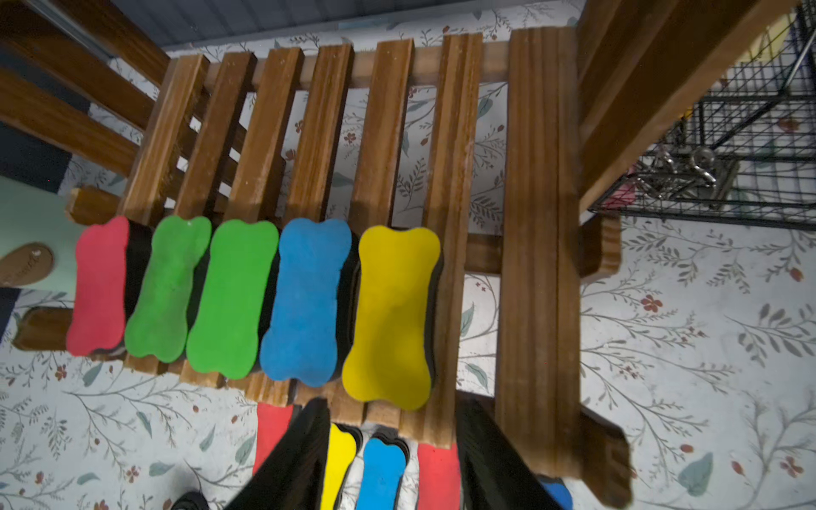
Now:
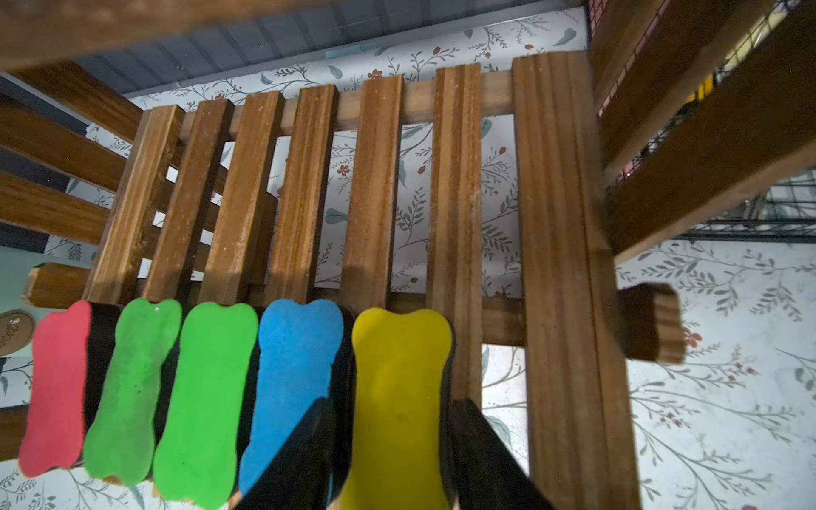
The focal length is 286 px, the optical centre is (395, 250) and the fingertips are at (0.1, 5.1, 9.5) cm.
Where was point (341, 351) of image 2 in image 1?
[349, 259]
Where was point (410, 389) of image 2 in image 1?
[404, 288]
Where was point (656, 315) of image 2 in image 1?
[602, 234]
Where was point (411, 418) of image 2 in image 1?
[403, 309]
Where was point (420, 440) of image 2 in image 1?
[410, 324]
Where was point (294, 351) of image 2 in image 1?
[309, 259]
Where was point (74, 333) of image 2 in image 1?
[114, 242]
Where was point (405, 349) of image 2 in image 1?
[402, 257]
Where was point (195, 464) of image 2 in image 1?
[222, 344]
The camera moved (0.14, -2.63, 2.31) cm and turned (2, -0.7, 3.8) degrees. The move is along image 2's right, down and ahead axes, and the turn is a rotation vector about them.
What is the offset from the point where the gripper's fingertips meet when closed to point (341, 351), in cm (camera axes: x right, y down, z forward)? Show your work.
Match in image 1: (349, 259)
Lens distortion: small
Corrected for the turn = (349, 259) rotated by (-2, 0.7, -3.8) degrees = (354, 272)
Shift in y = 272 − 351 = -79 px
Pixels from centre = 272 − 250 = 22 px
Depth = (focal length × move down − pixels from centre × move ahead) ÷ shift = (286 × (-2.63) − 22 × 2.31) ÷ (-79) = (-752.18 − 50.82) ÷ (-79) = -803 ÷ (-79) = 10.2 cm
Right of the camera ≈ -1.9 cm
Down from the camera ≈ 3.4 cm
From the fingertips = (right, down, depth) − fingertips = (-1.9, 3.4, 10.2) − (0.1, 5.1, 9.5) = (-2.0, -1.7, 0.7) cm
Between the fingers? maybe
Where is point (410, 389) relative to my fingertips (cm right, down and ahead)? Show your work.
Match in image 1: (404, 288)
Lens distortion: small
Corrected for the turn = (404, 288) rotated by (-2, 0.7, -3.8) degrees = (410, 297)
Shift in y = 297 − 389 = -92 px
Pixels from centre = 297 − 250 = 47 px
Depth = (focal length × move down − pixels from centre × move ahead) ÷ shift = (286 × (-2.63) − 47 × 2.31) ÷ (-92) = (-752.18 − 108.57) ÷ (-92) = -860.75 ÷ (-92) = 9.4 cm
Right of the camera ≈ 0.5 cm
Down from the camera ≈ 4.3 cm
From the fingertips = (right, down, depth) − fingertips = (0.5, 4.3, 9.4) − (0.1, 5.1, 9.5) = (0.4, -0.8, -0.1) cm
Between the fingers? yes
